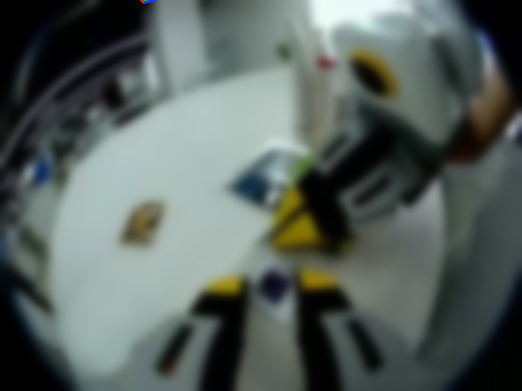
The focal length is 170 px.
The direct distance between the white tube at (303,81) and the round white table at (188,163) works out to 8.0 inches.
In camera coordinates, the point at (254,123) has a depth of 12.8 inches.
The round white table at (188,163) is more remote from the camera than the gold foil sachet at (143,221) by 3.0 inches.
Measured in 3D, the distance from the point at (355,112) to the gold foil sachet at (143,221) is 9.8 inches.
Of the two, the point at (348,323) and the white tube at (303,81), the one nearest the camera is the point at (348,323).
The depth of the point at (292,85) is 7.2 inches.
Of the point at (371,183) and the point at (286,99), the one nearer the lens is the point at (371,183).
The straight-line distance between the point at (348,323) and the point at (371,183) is 3.0 inches.
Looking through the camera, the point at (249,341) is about 3.5 inches away.
